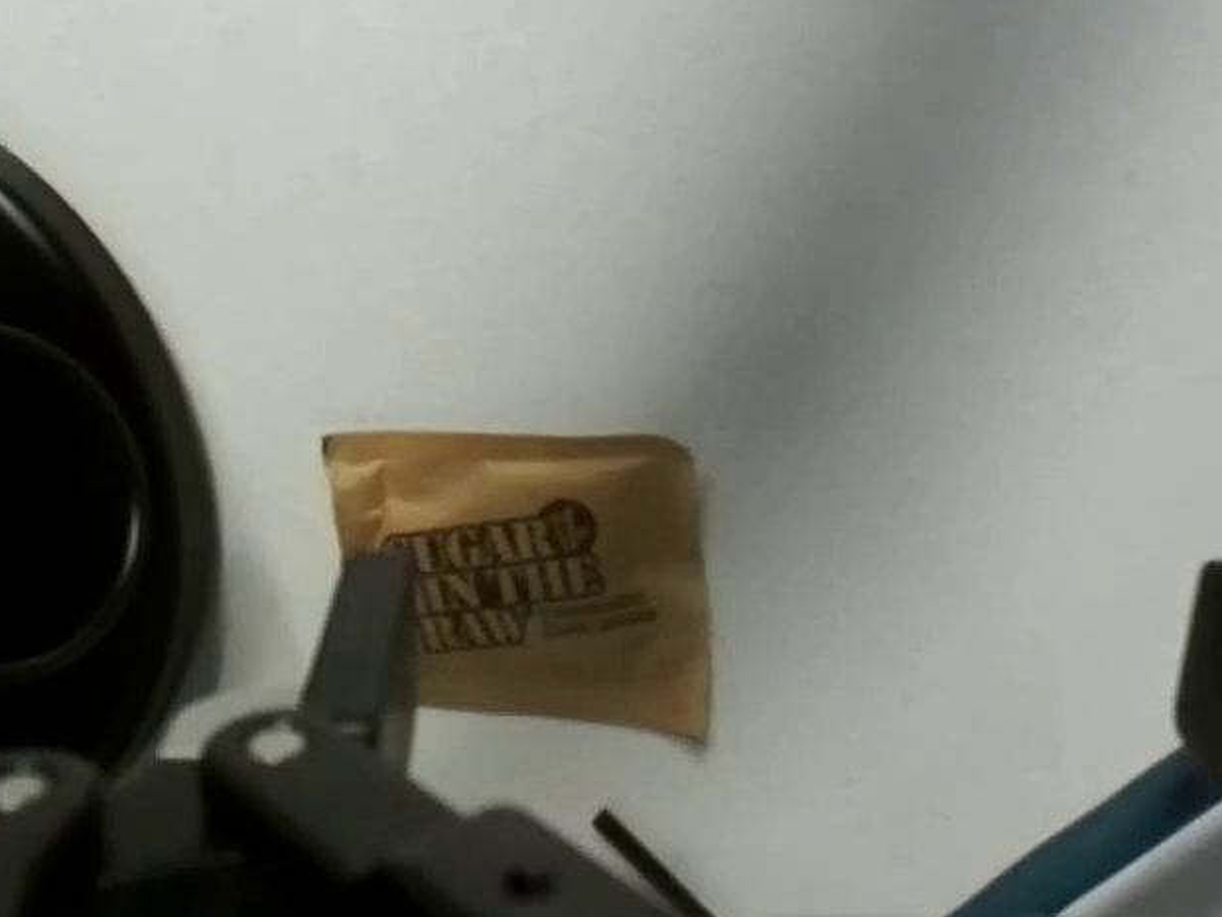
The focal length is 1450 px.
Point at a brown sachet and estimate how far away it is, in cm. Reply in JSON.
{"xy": [544, 521], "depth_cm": 23.3}
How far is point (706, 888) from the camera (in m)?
0.24
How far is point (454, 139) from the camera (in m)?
0.22
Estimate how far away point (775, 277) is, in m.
0.22
